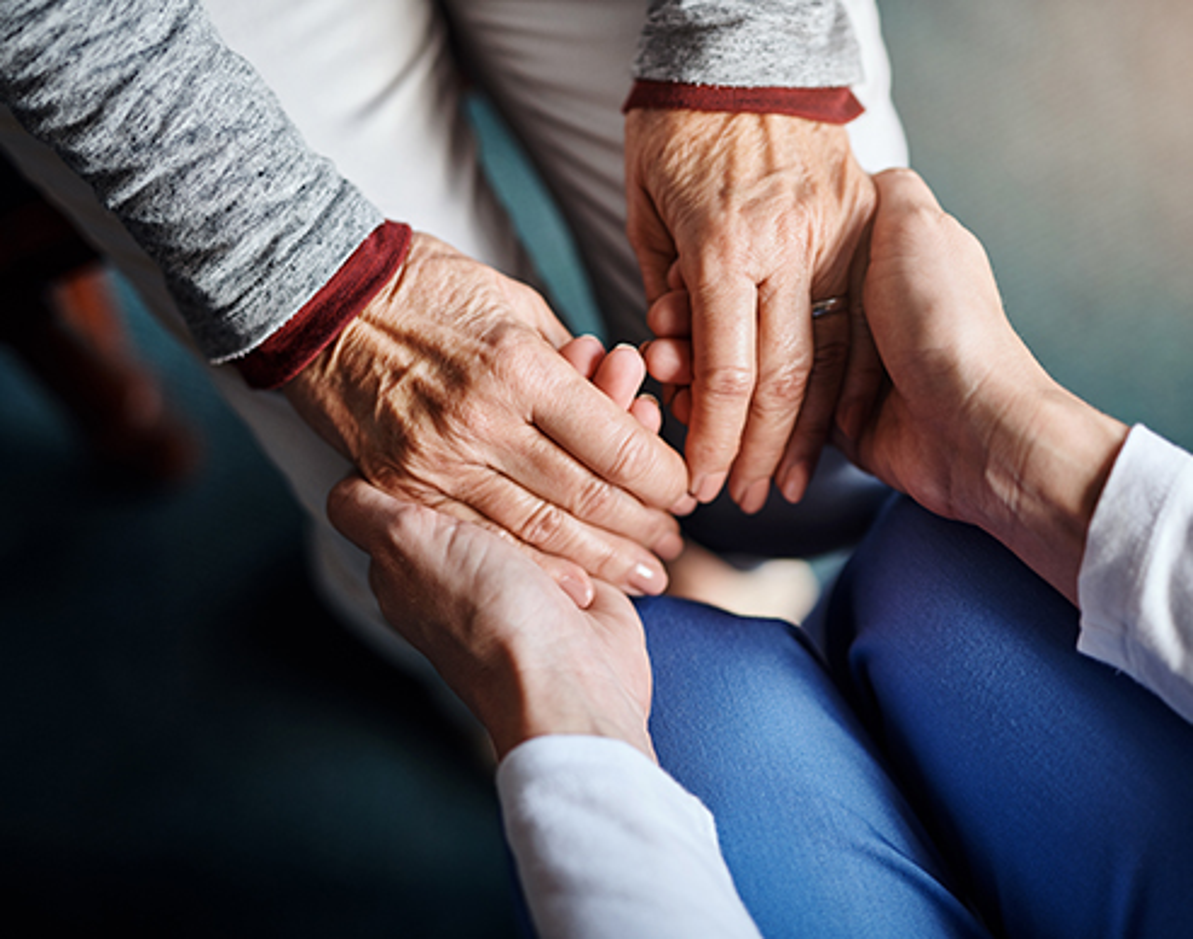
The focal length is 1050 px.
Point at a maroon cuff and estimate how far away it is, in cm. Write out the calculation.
Location: (748, 100)
Edges: (630, 95), (865, 110)
Span in the image = √((865 − 630)² + (110 − 95)²) = 235 px
Physical span ≈ 9.0 cm
Distance = focal length × physical span ÷ span in the image = 1050 × 9.0 ÷ 235 = 40.2 cm
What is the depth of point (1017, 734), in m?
0.339
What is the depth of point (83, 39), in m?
0.334
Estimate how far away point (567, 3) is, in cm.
43.0
